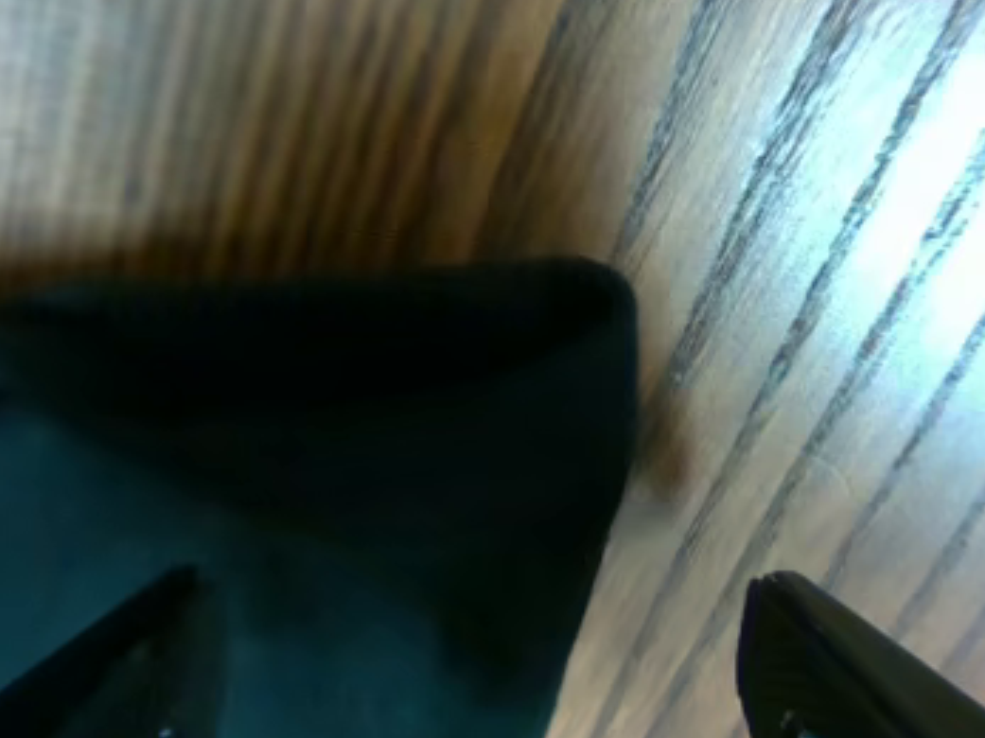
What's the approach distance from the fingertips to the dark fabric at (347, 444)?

0.008 meters

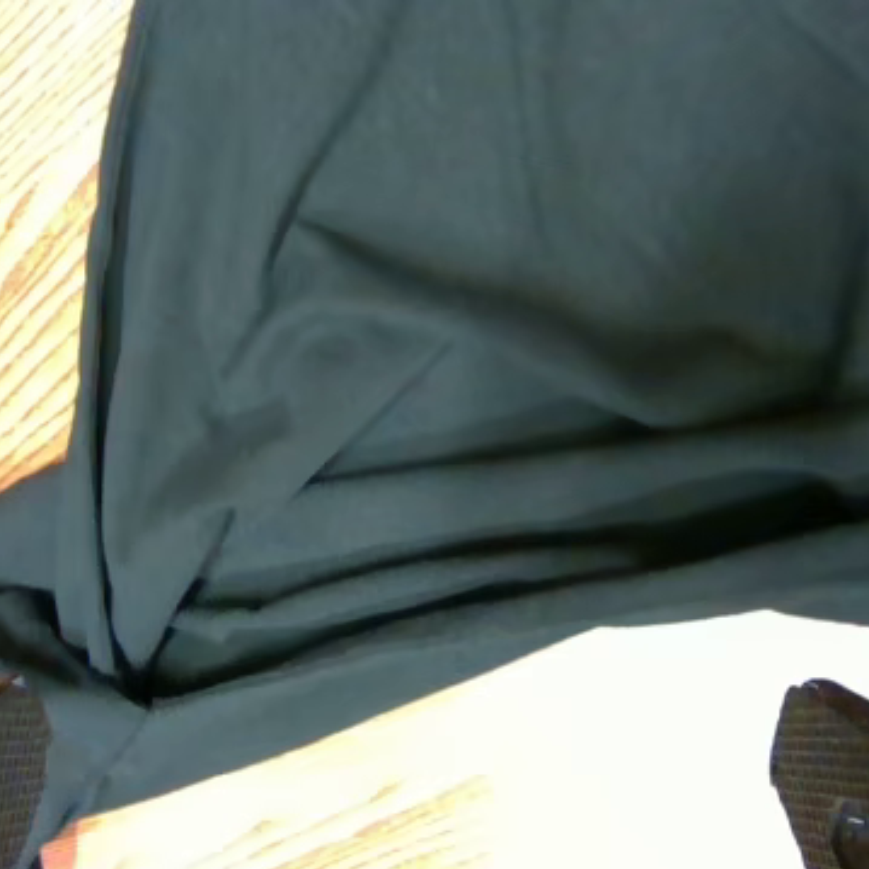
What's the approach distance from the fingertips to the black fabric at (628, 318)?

0.165 meters

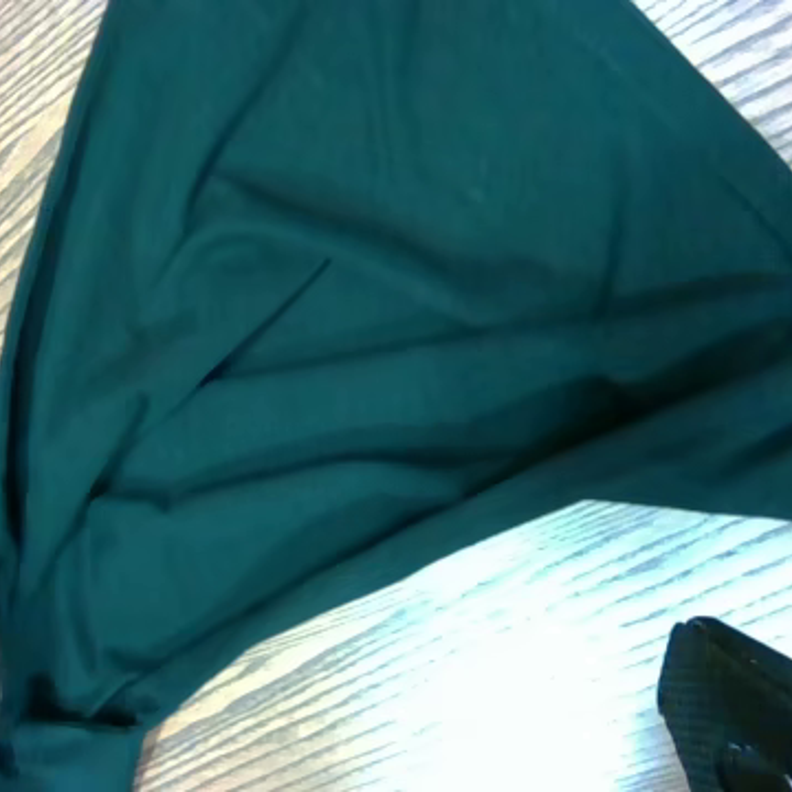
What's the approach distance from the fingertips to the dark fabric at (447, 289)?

0.215 meters

